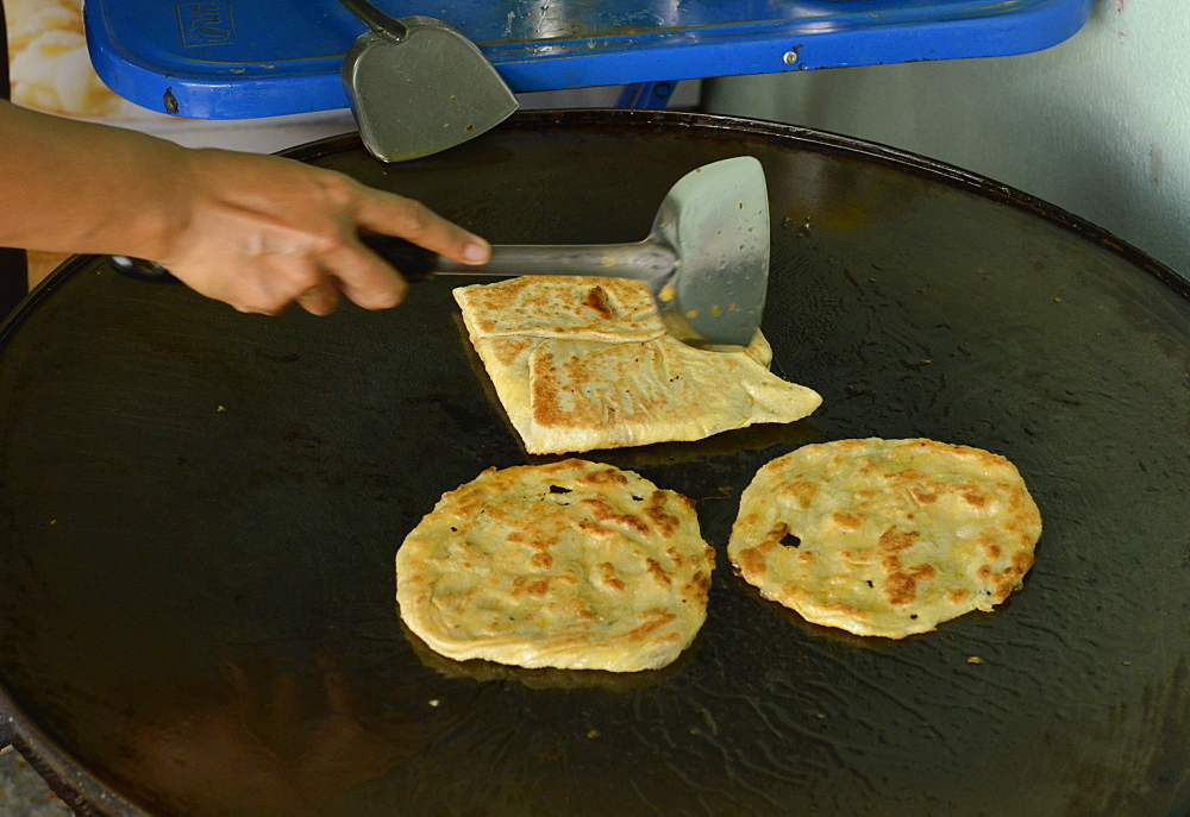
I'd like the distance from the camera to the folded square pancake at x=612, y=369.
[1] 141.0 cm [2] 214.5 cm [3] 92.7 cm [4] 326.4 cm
3
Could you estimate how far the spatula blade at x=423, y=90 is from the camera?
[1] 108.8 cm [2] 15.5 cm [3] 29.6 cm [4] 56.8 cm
1
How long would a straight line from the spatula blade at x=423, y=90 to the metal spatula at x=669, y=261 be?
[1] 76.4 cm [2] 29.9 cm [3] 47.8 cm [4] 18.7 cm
2
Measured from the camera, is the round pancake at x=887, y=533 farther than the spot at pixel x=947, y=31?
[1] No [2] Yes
1
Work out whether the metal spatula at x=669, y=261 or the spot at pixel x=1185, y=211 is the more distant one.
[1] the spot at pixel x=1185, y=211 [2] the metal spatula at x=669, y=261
1
